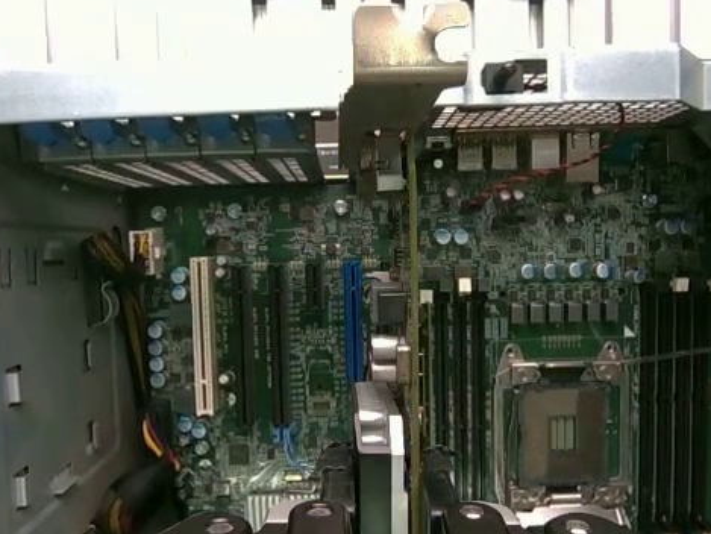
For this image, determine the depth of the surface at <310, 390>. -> 329 millimeters.
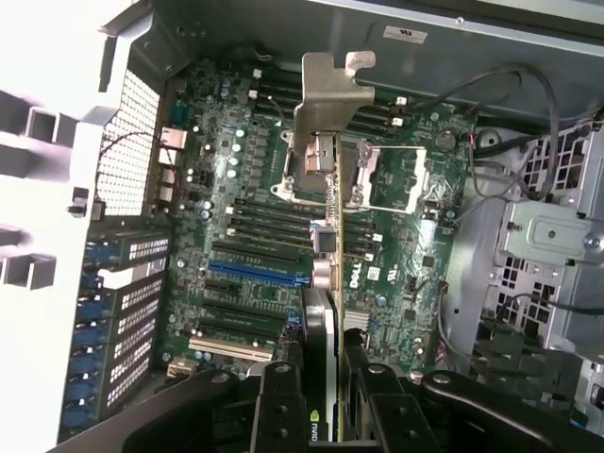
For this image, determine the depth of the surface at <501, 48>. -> 260 millimeters.
